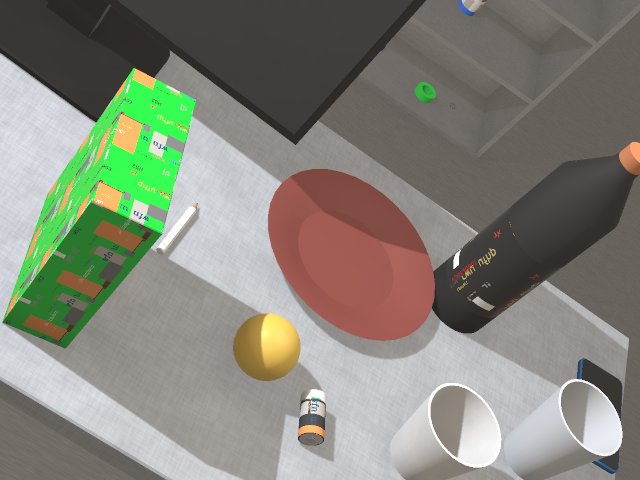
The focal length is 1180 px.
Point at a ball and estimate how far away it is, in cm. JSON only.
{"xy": [266, 347], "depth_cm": 113.0}
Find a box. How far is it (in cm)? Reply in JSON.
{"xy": [102, 210], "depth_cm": 92.5}
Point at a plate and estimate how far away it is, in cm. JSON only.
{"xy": [351, 254], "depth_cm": 134.3}
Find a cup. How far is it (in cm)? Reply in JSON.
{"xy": [455, 430], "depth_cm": 123.7}
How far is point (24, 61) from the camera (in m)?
1.221
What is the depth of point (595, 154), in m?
3.368
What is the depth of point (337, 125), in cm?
280.8
